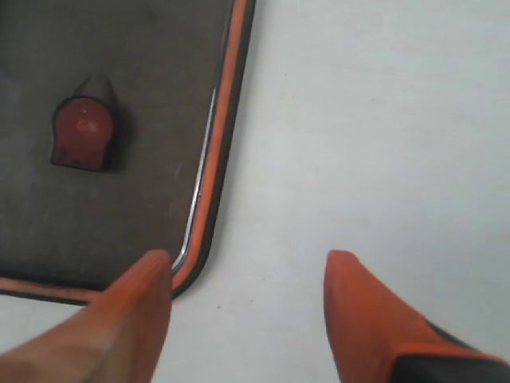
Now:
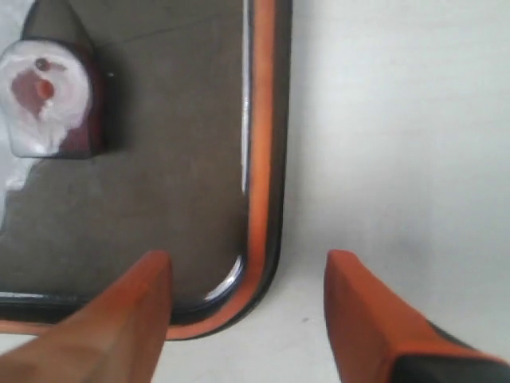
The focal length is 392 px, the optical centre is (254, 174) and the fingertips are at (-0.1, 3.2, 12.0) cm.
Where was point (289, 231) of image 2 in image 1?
[218, 235]
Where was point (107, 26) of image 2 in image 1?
[128, 98]
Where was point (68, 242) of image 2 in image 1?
[65, 229]
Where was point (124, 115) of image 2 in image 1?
[126, 150]
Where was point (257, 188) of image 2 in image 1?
[203, 201]
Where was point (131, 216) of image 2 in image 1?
[115, 216]
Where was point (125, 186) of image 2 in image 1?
[115, 194]
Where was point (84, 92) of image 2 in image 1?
[108, 131]
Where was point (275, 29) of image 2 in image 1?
[227, 113]
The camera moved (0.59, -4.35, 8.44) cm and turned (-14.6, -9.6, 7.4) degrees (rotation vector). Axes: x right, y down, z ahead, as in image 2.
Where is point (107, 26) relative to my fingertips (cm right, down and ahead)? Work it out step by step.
In image 1: (128, 98)
Lens distortion: small
Without the rotation = (128, 98) rotated by (14.6, 9.6, -7.4) degrees = (175, 6)
Shift in x = 175 − 107 = 68 px
Pixels from centre = 175 − 254 = -79 px
Depth = (focal length × move right − pixels from centre × move ahead) ÷ shift = (392 × 0.59 − (-79) × 8.44) ÷ 68 = (231.28 − (-666.76)) ÷ 68 = 898.04 ÷ 68 = 13.2 cm
Right of the camera = (x − centre x) × depth ÷ focal length = (107 − 254) × 13.2 ÷ 392 = -4.9 cm
Down from the camera = (y − centre y) × depth ÷ focal length = (26 − 174) × 13.2 ÷ 392 = -5.0 cm
From the fingertips = (right, down, depth) − fingertips = (-4.9, -5.0, 13.2) − (-0.1, 3.2, 12.0) = (-4.8, -8.2, 1.2) cm
Between the fingers? no
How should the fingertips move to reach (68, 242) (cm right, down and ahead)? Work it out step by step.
In image 1: (65, 229)
Lens distortion: small
Without the rotation = (65, 229) rotated by (14.6, 9.6, -7.4) degrees = (144, 147)
Shift in y = 147 − 242 = -95 px
Pixels from centre = 147 − 174 = -27 px
Depth = (focal length × move down − pixels from centre × move ahead) ÷ shift = (392 × (-4.35) − (-27) × 8.44) ÷ (-95) = (-1705.2 − (-227.88)) ÷ (-95) = -1477.32 ÷ (-95) = 15.6 cm
Right of the camera = (x − centre x) × depth ÷ focal length = (68 − 254) × 15.6 ÷ 392 = -7.4 cm
Down from the camera = (y − centre y) × depth ÷ focal length = (242 − 174) × 15.6 ÷ 392 = 2.7 cm
From the fingertips = (right, down, depth) − fingertips = (-7.4, 2.7, 15.6) − (-0.1, 3.2, 12.0) = (-7.3, -0.5, 3.6) cm
Between the fingers? no
